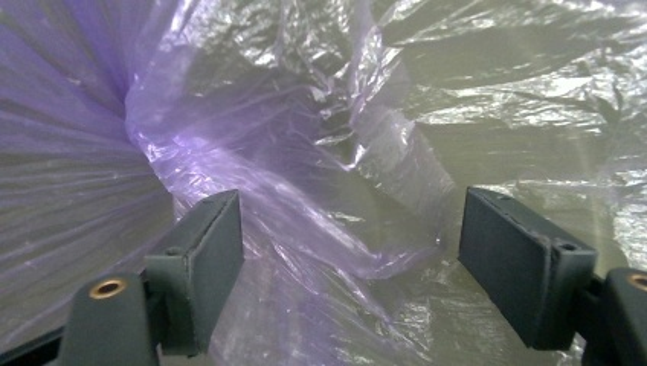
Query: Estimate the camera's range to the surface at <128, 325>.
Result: about 5.2 cm
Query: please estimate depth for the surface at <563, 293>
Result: about 6.7 cm
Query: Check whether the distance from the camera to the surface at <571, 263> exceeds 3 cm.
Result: yep
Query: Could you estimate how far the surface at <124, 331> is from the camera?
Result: about 5.1 cm
